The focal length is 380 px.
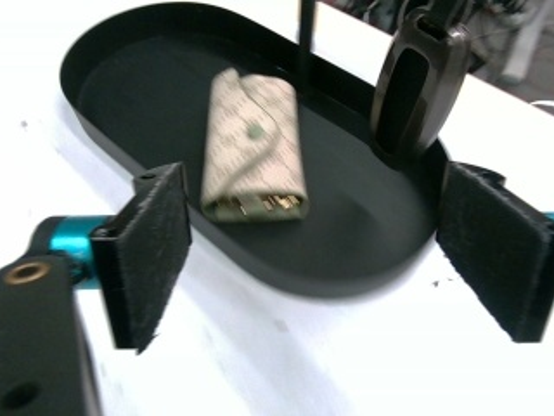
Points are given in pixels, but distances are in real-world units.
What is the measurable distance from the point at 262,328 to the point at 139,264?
5.19 inches

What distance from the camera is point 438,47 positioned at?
154mm

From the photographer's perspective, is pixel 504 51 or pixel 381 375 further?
pixel 504 51

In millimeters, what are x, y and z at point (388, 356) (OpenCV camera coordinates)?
(58, 77, 195)

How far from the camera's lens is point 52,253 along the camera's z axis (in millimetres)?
79

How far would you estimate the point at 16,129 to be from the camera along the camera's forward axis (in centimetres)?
27.2

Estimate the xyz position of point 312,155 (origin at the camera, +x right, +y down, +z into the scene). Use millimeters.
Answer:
(25, -37, 261)

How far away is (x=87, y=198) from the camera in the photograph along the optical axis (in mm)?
241

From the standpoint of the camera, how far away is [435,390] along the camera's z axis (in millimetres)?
186

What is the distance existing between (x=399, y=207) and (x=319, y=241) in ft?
0.19

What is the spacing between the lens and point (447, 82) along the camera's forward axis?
0.534 feet

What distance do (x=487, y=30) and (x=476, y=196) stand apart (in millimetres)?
1798

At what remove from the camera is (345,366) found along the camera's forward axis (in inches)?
7.53

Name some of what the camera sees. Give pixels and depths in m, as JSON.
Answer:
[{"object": "dark key fob", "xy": [418, 82], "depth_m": 0.169}, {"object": "beige patterned pouch", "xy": [253, 148], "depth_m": 0.223}]

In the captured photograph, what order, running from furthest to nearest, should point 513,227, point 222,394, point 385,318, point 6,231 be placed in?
point 6,231 → point 385,318 → point 222,394 → point 513,227

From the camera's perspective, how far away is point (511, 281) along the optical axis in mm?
84

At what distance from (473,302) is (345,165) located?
0.376ft
